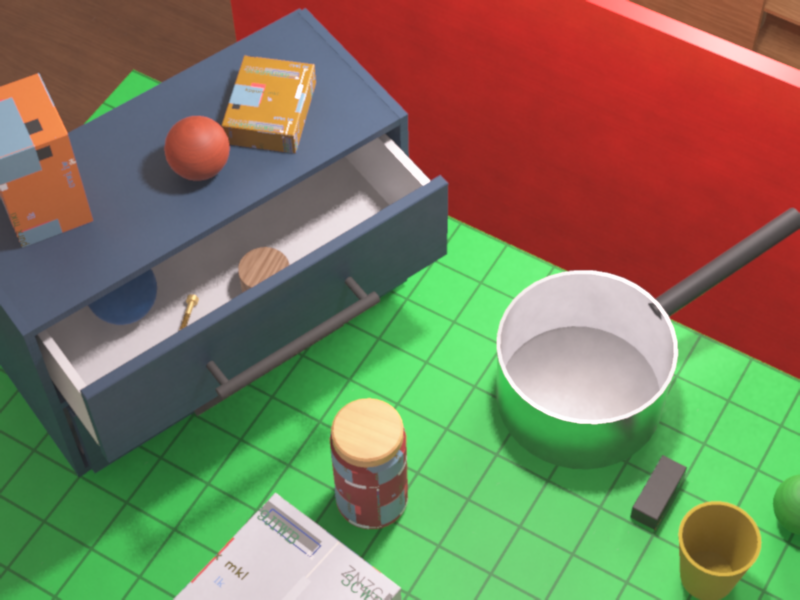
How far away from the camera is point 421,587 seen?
1.499 meters

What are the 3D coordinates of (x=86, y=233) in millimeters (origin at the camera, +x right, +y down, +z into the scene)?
(-273, -58, 1414)

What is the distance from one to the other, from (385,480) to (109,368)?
27.2cm

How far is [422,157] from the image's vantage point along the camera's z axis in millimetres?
2051

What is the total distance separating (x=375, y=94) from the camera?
149.6 centimetres

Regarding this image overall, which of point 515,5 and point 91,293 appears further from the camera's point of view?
point 515,5

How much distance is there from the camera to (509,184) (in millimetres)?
1993

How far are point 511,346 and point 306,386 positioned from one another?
0.684 feet

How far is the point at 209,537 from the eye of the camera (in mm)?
1531

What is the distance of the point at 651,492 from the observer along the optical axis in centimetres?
152.4

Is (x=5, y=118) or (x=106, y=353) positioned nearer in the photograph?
(x=5, y=118)

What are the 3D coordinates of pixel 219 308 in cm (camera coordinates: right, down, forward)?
(-15.4, 0.7, 138.1)

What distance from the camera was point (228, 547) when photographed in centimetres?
146.0

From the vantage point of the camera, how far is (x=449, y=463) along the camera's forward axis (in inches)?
61.82

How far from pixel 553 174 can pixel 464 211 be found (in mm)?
194

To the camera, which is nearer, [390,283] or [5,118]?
[5,118]

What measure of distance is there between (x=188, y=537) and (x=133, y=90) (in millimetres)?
566
